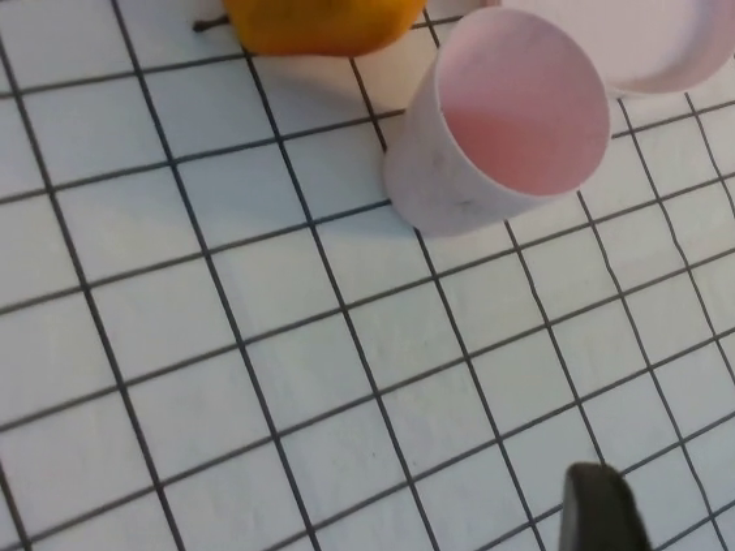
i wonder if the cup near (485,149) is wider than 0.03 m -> Yep.
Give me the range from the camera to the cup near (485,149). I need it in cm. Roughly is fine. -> 38 cm.
